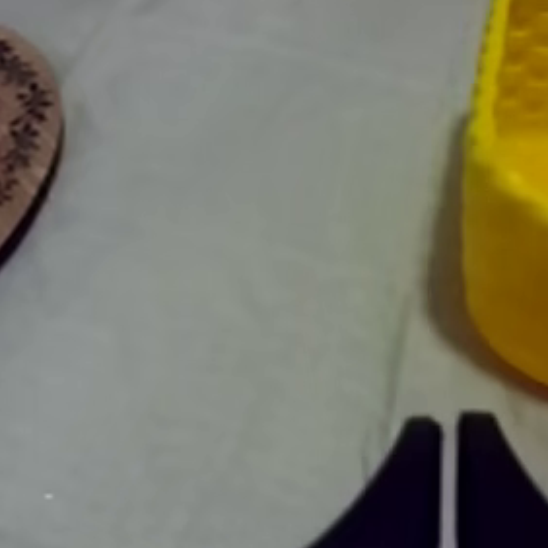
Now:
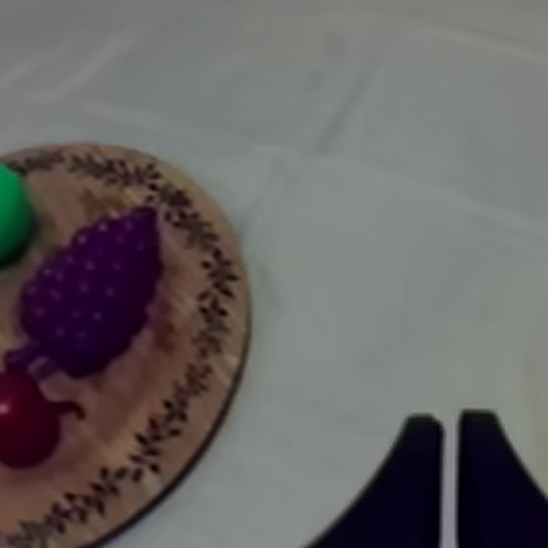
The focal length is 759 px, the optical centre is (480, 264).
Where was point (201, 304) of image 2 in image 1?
[12, 128]
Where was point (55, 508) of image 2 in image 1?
out of view
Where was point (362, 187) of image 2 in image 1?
[184, 40]
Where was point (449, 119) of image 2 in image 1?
out of view
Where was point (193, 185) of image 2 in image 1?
[15, 36]
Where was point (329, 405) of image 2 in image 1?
[139, 216]
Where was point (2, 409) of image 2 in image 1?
out of view
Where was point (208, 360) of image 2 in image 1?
[15, 174]
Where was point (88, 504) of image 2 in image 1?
out of view
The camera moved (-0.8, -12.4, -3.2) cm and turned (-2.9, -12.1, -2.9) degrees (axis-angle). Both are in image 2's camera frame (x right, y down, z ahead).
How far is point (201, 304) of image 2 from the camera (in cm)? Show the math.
Same point in image 1: (12, 128)
Lens distortion: too large to triangulate
Depth by eye ≈ 41.4 cm
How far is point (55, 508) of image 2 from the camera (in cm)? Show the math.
Same point in image 1: out of view, so can't triangulate
Depth by eye ≈ 32.5 cm
